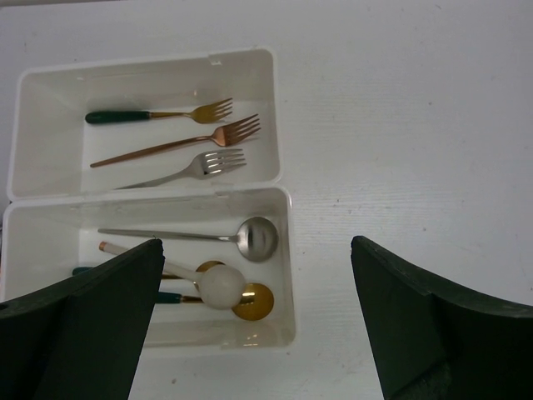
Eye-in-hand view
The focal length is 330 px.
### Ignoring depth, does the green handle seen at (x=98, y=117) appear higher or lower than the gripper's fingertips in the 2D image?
higher

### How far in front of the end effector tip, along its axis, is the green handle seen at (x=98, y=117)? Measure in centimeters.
26.2 centimeters

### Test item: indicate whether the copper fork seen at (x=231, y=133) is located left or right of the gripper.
left

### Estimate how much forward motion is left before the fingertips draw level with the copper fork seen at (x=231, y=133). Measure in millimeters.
237 millimeters

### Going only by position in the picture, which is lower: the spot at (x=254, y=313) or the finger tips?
the spot at (x=254, y=313)

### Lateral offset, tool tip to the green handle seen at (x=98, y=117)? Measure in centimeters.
20.4 centimeters left

